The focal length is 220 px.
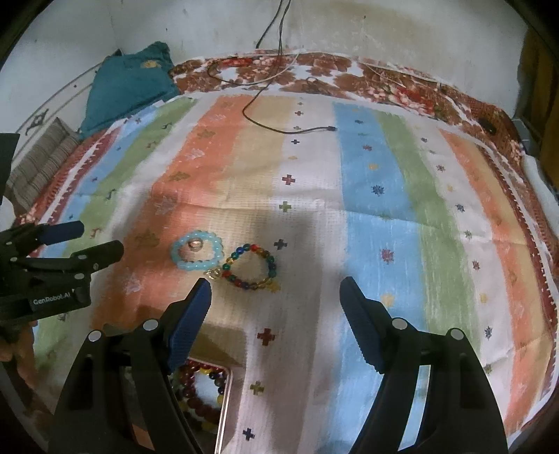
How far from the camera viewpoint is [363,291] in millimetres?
227

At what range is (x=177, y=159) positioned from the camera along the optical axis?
365 millimetres

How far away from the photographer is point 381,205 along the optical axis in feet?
0.96

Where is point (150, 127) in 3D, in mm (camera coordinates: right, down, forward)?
(-341, -268, 452)

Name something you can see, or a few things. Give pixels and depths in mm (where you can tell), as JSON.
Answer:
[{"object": "box", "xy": [224, 412]}, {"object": "blue bracelet", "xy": [196, 250]}, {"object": "multicoloured bracelet", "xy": [250, 267]}, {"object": "striped cloth", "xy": [367, 182], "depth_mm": 321}]

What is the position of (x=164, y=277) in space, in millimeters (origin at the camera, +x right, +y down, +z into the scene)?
(-144, 61, 239)

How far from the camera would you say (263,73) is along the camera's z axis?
1.946ft

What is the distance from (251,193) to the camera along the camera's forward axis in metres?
0.31

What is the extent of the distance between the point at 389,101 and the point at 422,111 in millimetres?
124

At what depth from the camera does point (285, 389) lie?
0.17 metres

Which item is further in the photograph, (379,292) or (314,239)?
(314,239)

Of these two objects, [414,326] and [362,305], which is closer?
[362,305]

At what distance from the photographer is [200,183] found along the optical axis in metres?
0.33

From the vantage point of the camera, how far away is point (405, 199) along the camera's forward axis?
11.81 inches

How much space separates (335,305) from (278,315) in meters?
0.06

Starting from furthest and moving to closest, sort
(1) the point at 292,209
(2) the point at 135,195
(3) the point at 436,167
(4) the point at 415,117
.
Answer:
(4) the point at 415,117 → (3) the point at 436,167 → (2) the point at 135,195 → (1) the point at 292,209

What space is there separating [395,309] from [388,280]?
38 mm

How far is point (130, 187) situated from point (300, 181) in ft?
1.00
